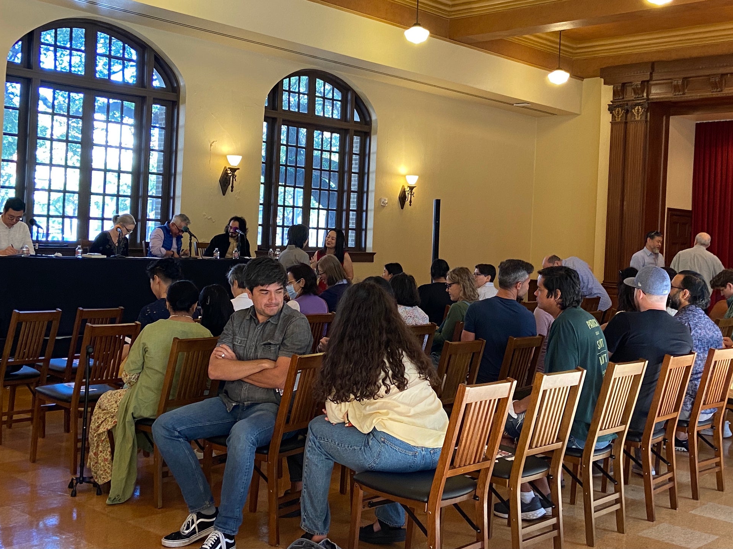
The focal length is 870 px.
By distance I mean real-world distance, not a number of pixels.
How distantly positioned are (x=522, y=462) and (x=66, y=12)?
6.97 metres

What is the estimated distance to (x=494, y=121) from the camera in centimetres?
1286

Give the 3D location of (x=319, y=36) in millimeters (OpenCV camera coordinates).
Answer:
(-515, -2622, 9593)

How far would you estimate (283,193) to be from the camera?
10.9m

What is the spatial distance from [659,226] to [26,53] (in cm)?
870

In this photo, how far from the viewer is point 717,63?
11292 mm

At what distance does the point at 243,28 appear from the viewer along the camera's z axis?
8.89 metres

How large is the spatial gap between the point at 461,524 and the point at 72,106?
6.73 meters

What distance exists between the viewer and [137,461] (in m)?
4.47

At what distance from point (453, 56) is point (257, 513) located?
8144mm

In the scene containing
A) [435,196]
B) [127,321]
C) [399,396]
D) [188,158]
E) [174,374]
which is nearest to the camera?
[399,396]

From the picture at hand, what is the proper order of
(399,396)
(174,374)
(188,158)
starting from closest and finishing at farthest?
(399,396) < (174,374) < (188,158)

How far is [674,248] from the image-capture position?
1300cm

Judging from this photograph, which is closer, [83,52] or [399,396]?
[399,396]

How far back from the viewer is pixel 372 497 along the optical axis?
379 centimetres

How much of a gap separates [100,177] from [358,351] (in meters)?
6.82

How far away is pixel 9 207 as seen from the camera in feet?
24.6

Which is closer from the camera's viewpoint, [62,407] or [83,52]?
[62,407]

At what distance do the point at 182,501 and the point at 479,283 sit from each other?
3049mm

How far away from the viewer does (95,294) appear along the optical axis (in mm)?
7708

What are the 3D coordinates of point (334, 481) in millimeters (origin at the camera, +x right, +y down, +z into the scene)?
(-171, 1119, 4709)

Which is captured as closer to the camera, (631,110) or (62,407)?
(62,407)

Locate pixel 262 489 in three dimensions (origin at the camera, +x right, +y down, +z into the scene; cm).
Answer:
(-53, 110, 448)
